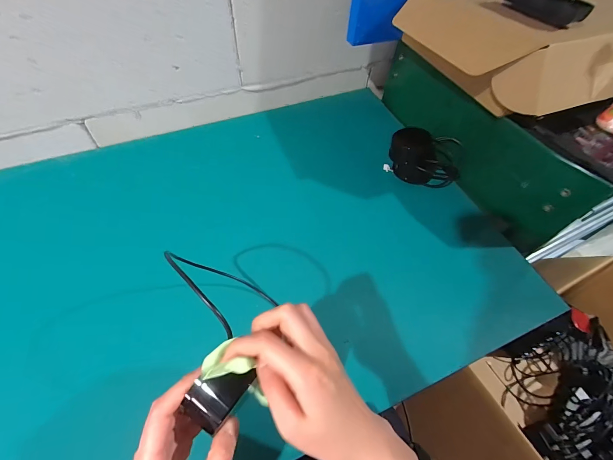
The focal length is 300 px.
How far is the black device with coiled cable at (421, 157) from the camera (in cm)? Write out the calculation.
Opposite edges: (384, 167), (457, 168)
True size ≈ 13.6 cm
Apparent size = √((457 - 384)² + (168 - 167)²) = 73 px
Depth = focal length · true size / apparent size = 300 · 13.6 / 73 = 55.9 cm
